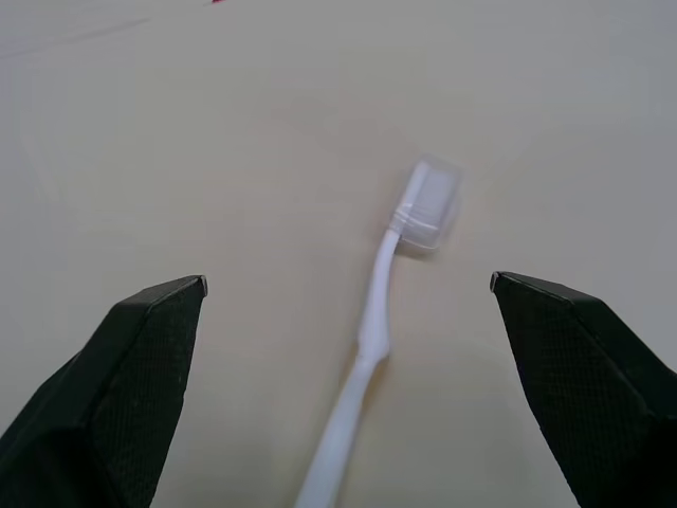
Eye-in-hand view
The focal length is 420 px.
- please estimate depth for the toothbrush at (377, 328)
[m] Answer in JSON.
- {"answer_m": 0.130}
- Find the distance between the toothbrush at (377, 328) and pixel (267, 435). [m] Answer in JSON.
- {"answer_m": 0.044}
- distance from camera to pixel (571, 458) (m)? Answer in JSON.
- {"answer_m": 0.071}
- How far is pixel (267, 435) from where the picture was taken (m)? Answer in JSON.
- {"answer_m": 0.118}
- Give me the range from the camera to pixel (339, 407). [m] Answer in JSON.
- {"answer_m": 0.118}
- What's the camera's distance to pixel (533, 411) (m)? Answer in JSON.
- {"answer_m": 0.083}
- Checking: how far is pixel (548, 376) from my camera right now (m)? Answer in JSON.
- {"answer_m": 0.077}
